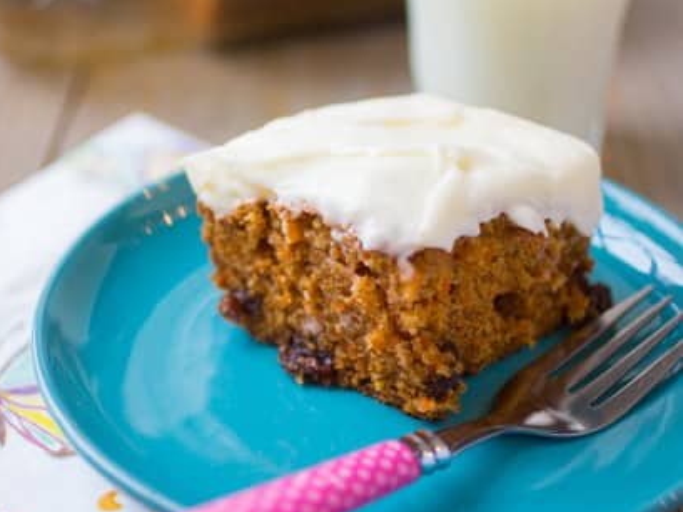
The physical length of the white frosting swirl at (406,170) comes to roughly 9.6 centimeters.
